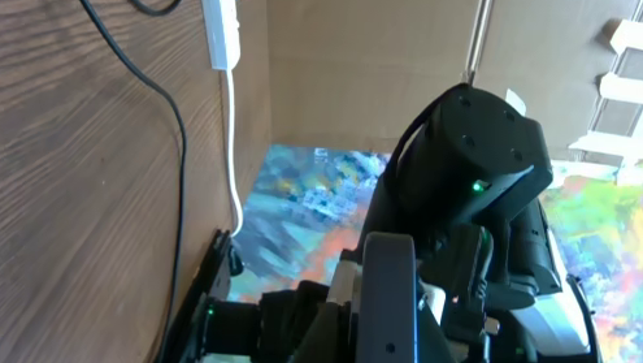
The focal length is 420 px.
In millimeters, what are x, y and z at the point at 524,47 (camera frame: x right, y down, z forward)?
(424, -280, 843)

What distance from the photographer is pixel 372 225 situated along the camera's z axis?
27.1 cm

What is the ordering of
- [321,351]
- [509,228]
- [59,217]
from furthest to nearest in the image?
[59,217] → [509,228] → [321,351]

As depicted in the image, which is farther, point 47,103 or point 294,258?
point 294,258

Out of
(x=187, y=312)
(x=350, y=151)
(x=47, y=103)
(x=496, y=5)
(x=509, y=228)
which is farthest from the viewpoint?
(x=350, y=151)

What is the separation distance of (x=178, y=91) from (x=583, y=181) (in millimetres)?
977

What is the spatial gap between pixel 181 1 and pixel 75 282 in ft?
0.979

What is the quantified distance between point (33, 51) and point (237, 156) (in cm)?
45.7

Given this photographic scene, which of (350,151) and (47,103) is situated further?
(350,151)

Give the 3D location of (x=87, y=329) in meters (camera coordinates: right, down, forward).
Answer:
(-0.181, 0.115, 0.344)

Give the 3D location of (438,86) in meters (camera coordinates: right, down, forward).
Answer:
(0.257, -0.208, 0.904)

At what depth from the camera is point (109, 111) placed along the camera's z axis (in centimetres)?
34.8

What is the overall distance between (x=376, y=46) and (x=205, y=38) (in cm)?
43.2

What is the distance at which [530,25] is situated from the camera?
82.0 cm

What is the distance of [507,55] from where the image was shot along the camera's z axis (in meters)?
0.855

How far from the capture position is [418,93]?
915 millimetres

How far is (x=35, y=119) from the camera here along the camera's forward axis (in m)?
0.272

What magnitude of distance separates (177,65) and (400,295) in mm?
446

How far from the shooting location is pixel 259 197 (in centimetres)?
111.9

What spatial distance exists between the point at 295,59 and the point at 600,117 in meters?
0.706

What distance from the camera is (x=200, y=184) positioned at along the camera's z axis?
1.849 ft

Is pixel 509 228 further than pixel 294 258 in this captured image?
No

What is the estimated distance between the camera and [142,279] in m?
0.426
